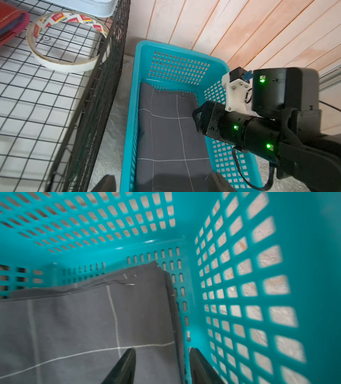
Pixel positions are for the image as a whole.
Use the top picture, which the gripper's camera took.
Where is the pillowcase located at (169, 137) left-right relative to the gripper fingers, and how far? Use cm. From here, 1.5 centimetres to the right.
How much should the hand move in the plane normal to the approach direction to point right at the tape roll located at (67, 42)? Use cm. Approximately 11.4 centimetres to the left and 5.7 centimetres up.
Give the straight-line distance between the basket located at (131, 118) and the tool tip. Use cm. Looks like 18.1 centimetres.
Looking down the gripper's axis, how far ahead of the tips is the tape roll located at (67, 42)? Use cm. Around 12.3 centimetres forward.
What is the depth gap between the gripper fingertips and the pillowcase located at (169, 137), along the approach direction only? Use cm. 19.7 centimetres in the pointing direction.
